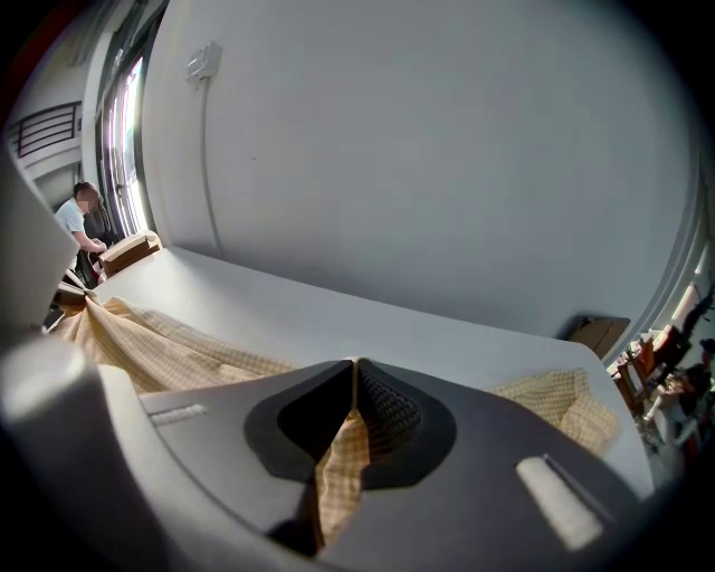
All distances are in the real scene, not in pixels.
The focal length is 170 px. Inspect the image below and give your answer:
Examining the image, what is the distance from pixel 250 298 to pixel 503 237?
0.420 metres

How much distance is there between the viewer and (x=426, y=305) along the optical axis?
1.063 ft

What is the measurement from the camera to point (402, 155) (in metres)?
0.210

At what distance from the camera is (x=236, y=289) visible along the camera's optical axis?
243 millimetres

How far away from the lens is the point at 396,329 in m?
0.198

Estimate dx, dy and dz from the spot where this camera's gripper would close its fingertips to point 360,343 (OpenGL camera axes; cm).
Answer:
(1.0, -1.5, -7.0)

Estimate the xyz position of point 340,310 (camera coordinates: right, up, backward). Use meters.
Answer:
(-0.023, -0.039, -0.222)

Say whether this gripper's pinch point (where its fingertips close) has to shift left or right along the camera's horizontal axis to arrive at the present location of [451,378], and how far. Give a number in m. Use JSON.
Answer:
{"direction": "right", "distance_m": 0.099}

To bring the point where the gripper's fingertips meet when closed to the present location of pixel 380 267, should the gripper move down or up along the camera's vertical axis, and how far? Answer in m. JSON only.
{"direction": "up", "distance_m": 0.077}

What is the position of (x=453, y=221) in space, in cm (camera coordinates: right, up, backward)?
(15.3, 9.4, -24.1)

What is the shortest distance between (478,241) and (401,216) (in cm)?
14.0

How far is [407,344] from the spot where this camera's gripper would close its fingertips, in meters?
0.095

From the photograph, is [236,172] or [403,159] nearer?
[403,159]

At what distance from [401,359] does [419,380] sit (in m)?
0.089

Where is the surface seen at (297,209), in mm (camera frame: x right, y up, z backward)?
(-108, 129, -285)

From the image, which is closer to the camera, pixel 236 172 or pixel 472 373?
pixel 472 373

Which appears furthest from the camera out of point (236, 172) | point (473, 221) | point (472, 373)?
point (236, 172)

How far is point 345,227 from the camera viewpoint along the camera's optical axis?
0.929 ft

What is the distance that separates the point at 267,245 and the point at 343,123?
273 mm

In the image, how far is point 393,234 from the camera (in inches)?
10.69

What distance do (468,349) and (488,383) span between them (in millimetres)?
47

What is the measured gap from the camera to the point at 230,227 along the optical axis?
339mm

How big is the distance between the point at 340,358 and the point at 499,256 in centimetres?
31.1

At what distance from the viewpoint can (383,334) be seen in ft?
0.620

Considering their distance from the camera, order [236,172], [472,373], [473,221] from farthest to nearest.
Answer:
[236,172]
[473,221]
[472,373]

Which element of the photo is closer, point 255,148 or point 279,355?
point 279,355

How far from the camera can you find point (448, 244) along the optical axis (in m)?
0.259
